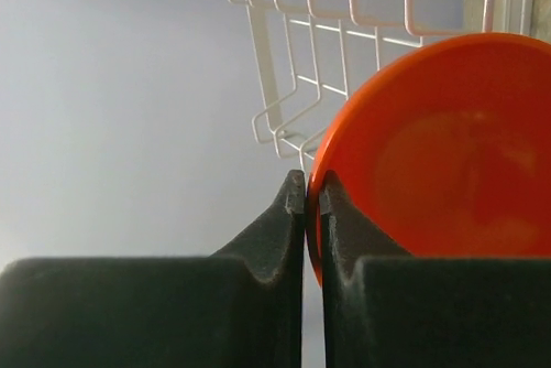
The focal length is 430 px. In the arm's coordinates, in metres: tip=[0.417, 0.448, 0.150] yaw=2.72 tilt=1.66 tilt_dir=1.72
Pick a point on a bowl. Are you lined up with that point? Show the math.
Bowl: pixel (474, 160)
Going straight down, the gripper lands: right of the picture
Error right in the picture ≈ 0.031 m (measured in the arm's xy plane; from this camera angle, the point appears left of the landing spot)
Error up in the picture ≈ -0.007 m
Picture right, in the arm's axes = (cos(yaw), sin(yaw)) = (cos(2.72), sin(2.72)) = (-0.912, 0.409)
Picture up, in the arm's axes = (-sin(yaw), cos(yaw)) = (-0.409, -0.912)
Move = error right × picture right + error up × picture up = 0.031 × (-0.912, 0.409) + (-0.007) × (-0.409, -0.912) = (-0.025, 0.019) m
New position = tip + move = (0.417, 0.448) + (-0.025, 0.019) = (0.392, 0.467) m
Distance to move = √((-0.025)² + 0.019²) = 0.031 m
Lined up (within 0.02 m)? 0.031 ≥ 0.02, so no
